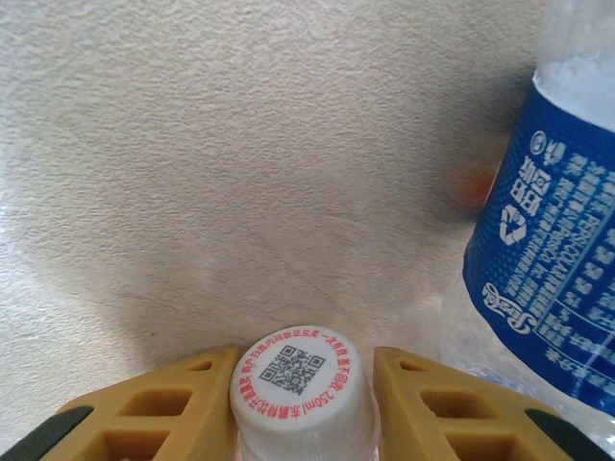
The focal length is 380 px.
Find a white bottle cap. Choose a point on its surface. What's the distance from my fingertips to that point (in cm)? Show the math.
Where the fingertips would meet: at (308, 364), depth ≈ 9.4 cm
White bottle cap: at (304, 405), depth ≈ 7.3 cm
Forward = object depth - fingertip depth = 7.3 - 9.4 = -2.1 cm
Right of the fingertips ≈ -0.1 cm
Down from the fingertips ≈ 0.0 cm
Total distance = sqrt(forward^2 + right^2 + down^2) = sqrt((-2.1)^2 + (-0.1)^2 + 0.0^2) = 2.1 cm
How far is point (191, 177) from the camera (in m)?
0.062
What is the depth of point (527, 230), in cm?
6.2
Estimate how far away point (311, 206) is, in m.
0.074
